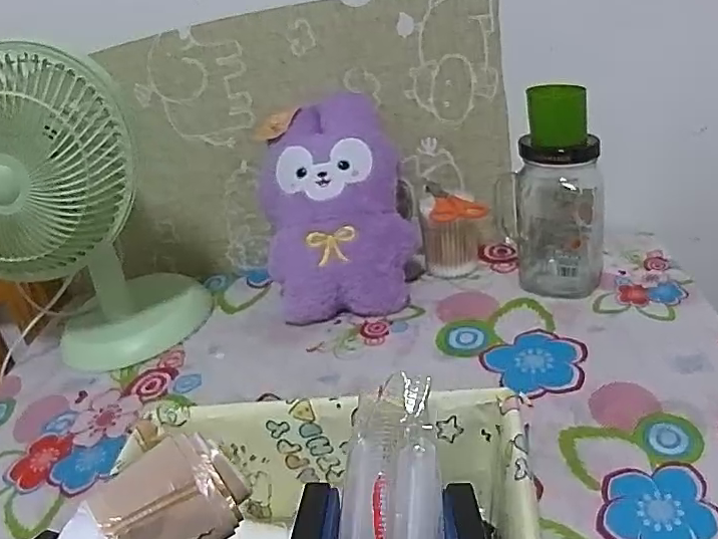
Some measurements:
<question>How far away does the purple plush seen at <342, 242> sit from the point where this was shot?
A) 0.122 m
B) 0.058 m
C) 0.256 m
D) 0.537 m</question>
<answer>D) 0.537 m</answer>
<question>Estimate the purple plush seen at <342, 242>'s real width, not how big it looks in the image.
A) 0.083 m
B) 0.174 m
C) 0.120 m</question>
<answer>C) 0.120 m</answer>
